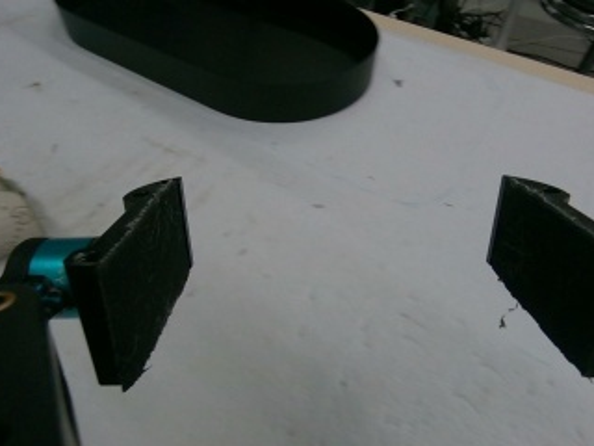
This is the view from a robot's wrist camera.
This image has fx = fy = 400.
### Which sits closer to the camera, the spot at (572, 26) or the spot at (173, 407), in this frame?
spot at (173, 407)

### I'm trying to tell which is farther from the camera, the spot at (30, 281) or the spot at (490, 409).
spot at (490, 409)

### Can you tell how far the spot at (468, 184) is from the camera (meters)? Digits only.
0.243

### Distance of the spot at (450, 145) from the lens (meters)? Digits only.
0.267

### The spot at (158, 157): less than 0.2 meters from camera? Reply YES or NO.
NO

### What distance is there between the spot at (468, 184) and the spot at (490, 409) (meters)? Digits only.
0.132

